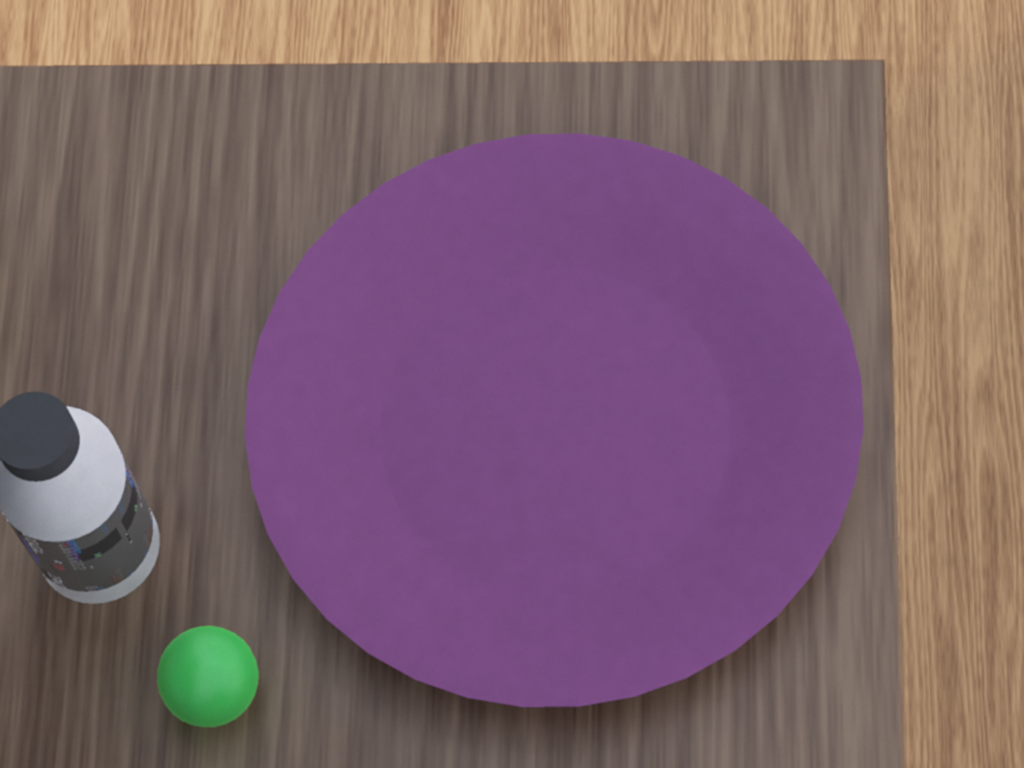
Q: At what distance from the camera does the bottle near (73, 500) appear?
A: Approx. 104.7 centimetres
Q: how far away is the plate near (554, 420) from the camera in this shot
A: Approx. 114.7 centimetres
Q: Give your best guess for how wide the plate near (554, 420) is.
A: Approx. 24.2 centimetres
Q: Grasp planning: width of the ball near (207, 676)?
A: Approx. 3.8 centimetres
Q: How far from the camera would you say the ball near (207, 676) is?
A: Approx. 107.9 centimetres
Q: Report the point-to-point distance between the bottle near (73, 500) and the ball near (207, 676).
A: Approx. 8.8 centimetres
